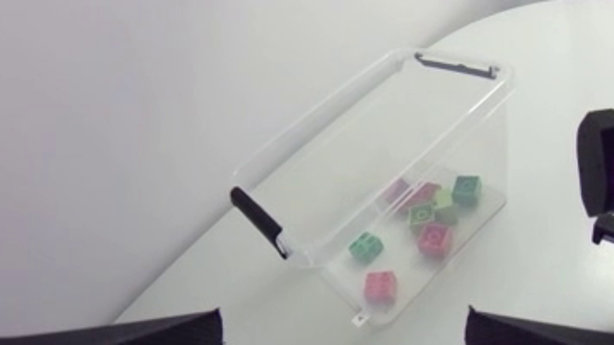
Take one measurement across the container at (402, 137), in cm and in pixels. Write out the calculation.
True span ~ 23.1 cm
Opposite edges: (330, 98), (470, 238)
Span in the image = sqrt((470 - 330)**2 + (238 - 98)**2) = 198 px
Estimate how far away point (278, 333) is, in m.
0.470
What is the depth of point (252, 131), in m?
0.686
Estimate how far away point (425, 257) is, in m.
0.398
